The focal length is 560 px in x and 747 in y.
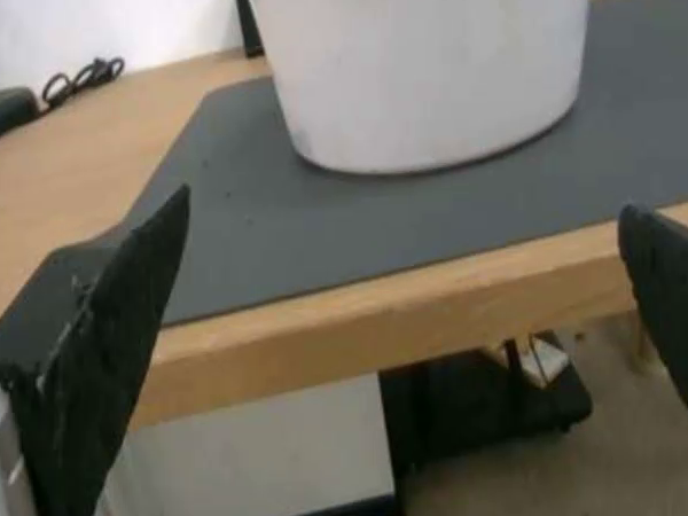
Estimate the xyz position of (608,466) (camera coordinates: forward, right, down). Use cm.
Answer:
(115.4, 54.8, 32.3)

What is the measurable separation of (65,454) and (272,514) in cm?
114.1

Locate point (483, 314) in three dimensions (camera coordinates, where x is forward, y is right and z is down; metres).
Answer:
(0.240, 0.060, 0.018)

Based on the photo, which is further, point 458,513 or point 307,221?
point 458,513

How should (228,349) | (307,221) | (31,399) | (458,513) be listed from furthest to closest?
1. (458,513)
2. (307,221)
3. (228,349)
4. (31,399)

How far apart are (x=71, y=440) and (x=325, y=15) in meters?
0.225

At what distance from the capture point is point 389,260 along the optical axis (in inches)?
10.11

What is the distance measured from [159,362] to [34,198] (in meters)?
0.264

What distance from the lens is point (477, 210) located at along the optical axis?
275mm

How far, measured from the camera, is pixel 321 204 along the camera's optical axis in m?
0.317

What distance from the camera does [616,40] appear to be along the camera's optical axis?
0.447 m

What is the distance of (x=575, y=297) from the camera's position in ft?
0.779

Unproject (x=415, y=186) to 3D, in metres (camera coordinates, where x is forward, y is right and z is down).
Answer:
(0.308, 0.040, -0.030)

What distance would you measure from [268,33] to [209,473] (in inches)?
36.91

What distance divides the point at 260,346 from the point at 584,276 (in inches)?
5.48

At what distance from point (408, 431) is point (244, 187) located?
93.7 centimetres

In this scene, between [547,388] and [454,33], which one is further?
[547,388]

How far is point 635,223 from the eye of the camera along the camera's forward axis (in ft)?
0.385

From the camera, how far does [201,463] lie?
111.8 cm

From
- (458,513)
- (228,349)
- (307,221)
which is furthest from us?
(458,513)

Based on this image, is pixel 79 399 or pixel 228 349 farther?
pixel 228 349

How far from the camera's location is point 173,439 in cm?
109.9

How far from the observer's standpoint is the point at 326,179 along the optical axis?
0.342 meters
